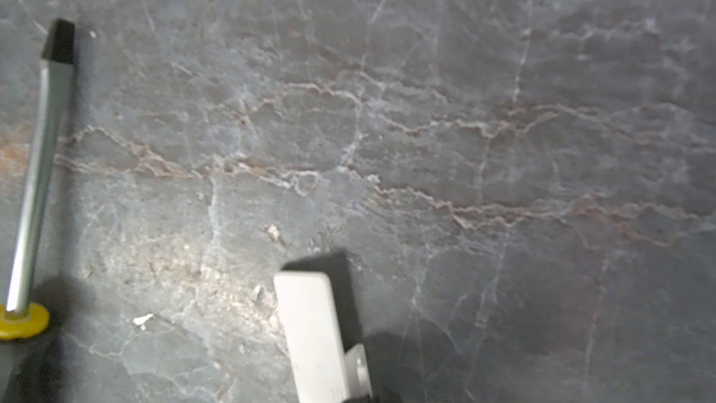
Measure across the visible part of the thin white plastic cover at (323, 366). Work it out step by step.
Physical size ≈ 1.9 cm
Opposite edges: (293, 373), (365, 358)
Apparent size = sqrt((365 - 293)^2 + (373 - 358)^2) = 74 px
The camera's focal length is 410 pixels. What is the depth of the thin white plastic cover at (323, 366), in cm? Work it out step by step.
Depth = focal length * physical size / apparent size = 410 * 1.9 / 74 = 10.5 cm
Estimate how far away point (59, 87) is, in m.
0.100
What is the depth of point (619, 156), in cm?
8.5
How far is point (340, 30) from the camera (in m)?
0.090
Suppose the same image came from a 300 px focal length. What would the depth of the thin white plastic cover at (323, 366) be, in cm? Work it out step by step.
Depth = focal length * physical size / apparent size = 300 * 1.9 / 74 = 7.7 cm
